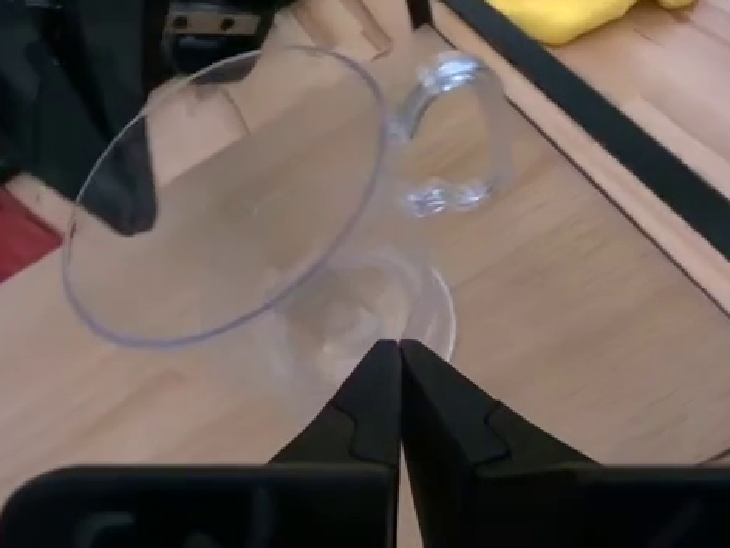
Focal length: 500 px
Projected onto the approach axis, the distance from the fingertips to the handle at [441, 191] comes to 10 centimeters.
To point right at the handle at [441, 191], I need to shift 2 centimeters to the right and 2 centimeters up.
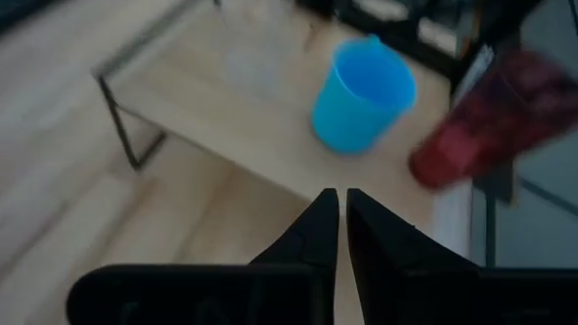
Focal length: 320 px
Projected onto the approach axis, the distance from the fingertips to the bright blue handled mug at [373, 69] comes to 25 centimeters.
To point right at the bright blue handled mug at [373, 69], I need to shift 5 centimeters to the right and 2 centimeters up.
